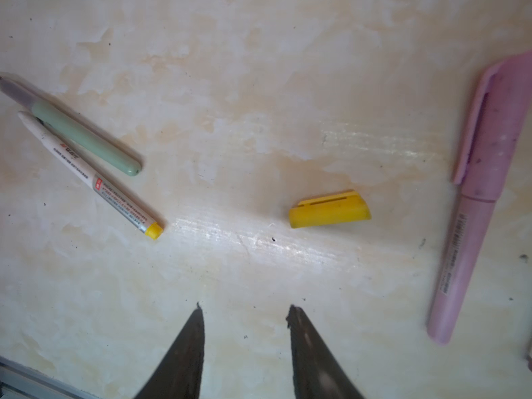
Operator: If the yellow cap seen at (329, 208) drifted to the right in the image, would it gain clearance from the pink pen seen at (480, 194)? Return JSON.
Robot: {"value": "no"}
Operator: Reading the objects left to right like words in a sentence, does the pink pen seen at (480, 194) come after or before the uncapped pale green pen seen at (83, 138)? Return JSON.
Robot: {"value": "after"}
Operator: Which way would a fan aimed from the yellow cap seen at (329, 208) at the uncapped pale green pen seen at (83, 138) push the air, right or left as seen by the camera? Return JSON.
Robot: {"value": "left"}
